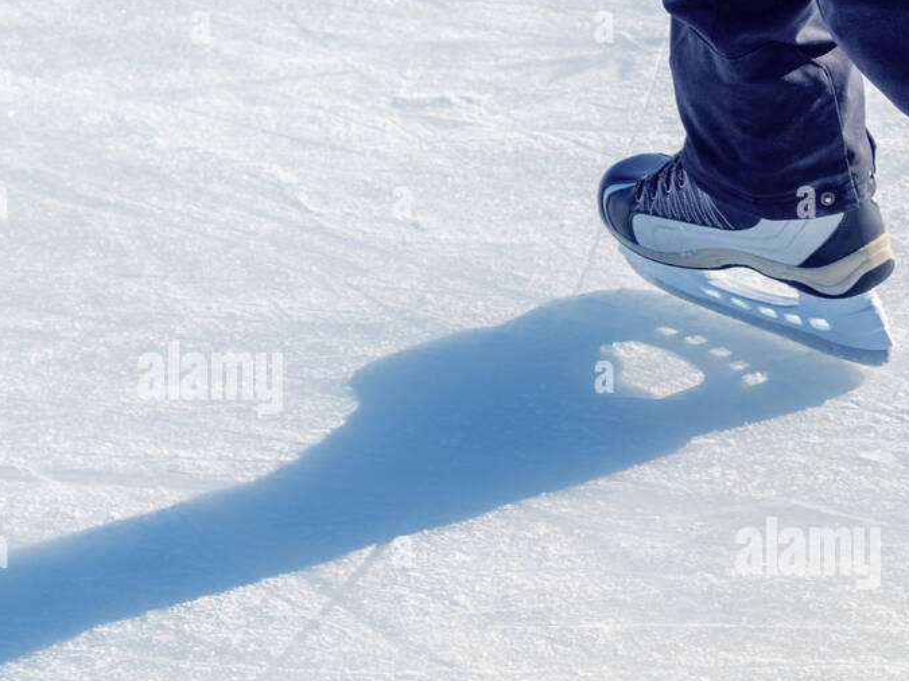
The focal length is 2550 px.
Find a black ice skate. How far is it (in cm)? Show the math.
Location: (756, 259)
Opposite edges: (602, 195), (885, 314)
Apparent span = √((885 - 602)² + (314 - 195)²) = 307 px
Real span ≈ 23.7 cm
Distance from the camera = focal length × real span / apparent span = 2550 × 23.7 / 307 = 196.9 cm
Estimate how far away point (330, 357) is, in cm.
199.2
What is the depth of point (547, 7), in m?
2.54
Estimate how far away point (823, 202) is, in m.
1.91
